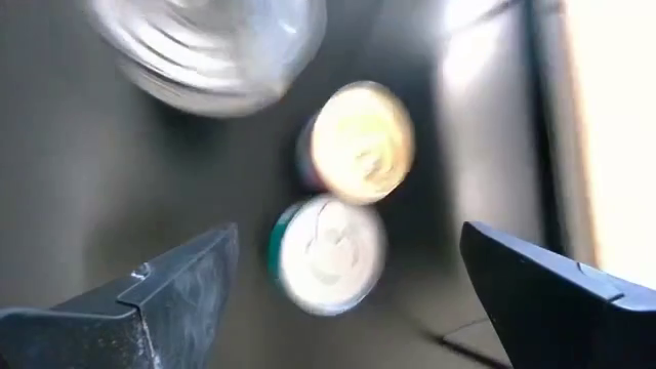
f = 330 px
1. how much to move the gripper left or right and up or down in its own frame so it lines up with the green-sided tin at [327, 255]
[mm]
left by 10mm and down by 83mm
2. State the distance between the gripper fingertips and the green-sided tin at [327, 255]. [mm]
about 148mm
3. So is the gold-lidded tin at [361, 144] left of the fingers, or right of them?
right
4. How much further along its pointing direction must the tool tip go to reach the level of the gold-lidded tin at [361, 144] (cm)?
about 15.8cm
